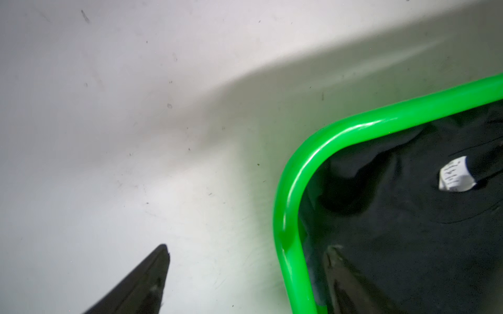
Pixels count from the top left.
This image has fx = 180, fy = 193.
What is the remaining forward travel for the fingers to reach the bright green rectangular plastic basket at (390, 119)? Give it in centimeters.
Around 4.7 centimeters forward.

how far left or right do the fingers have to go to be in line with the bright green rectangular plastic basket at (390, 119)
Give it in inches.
It comes to 3.5 inches to the right.

